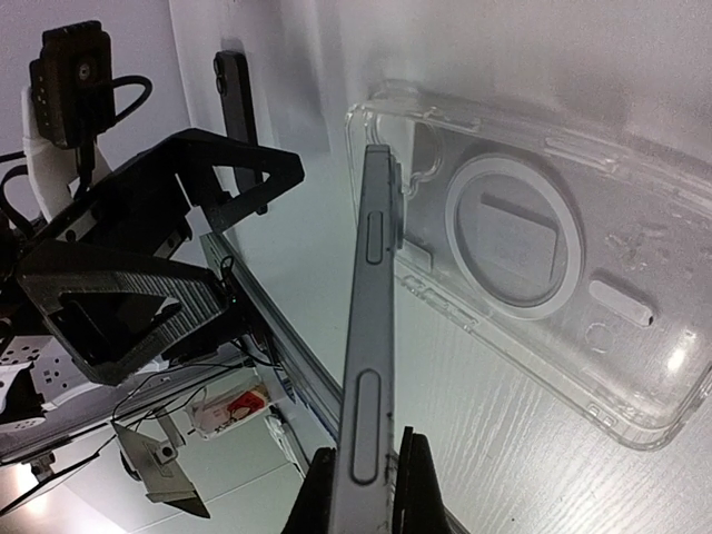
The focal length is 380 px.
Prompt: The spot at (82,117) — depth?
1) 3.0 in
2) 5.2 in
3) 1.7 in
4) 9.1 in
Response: 2

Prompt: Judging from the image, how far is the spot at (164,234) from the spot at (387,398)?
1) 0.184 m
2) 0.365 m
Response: 1

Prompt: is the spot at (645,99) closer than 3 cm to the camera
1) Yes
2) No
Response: 2

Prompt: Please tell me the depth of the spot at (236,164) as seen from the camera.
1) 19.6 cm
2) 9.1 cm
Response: 1

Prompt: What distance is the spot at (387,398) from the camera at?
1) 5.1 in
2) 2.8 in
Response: 2

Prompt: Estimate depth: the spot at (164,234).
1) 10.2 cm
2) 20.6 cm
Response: 2

